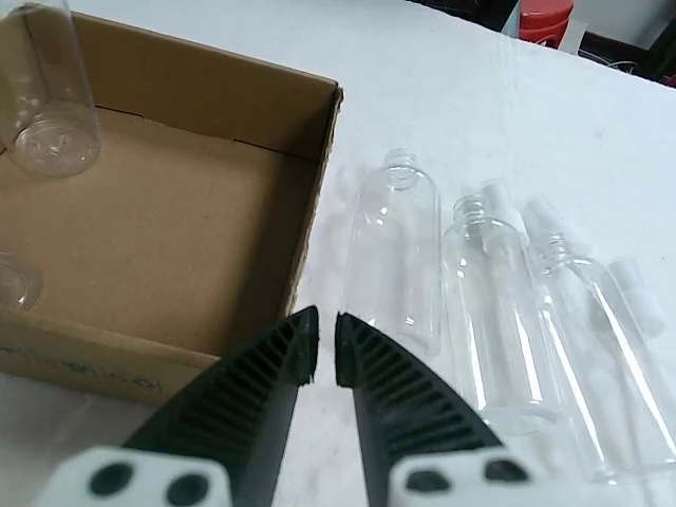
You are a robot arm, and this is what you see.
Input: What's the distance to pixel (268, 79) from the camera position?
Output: 9.0 inches
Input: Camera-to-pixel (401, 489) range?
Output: 2.8 inches
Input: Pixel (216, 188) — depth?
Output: 9.6 inches
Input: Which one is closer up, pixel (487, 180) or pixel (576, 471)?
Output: Pixel (576, 471)
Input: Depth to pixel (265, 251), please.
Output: 8.9 inches
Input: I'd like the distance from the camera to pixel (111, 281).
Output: 8.1 inches
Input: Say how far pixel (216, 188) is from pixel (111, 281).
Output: 2.7 inches
